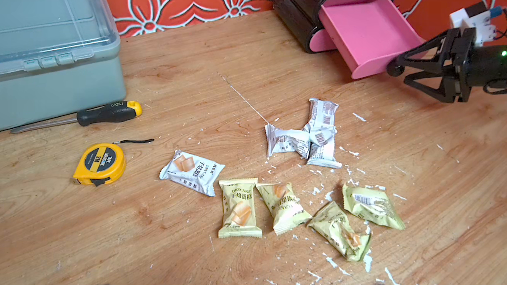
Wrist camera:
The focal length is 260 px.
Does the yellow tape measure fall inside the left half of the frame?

Yes

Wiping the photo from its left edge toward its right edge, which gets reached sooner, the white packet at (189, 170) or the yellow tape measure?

The yellow tape measure

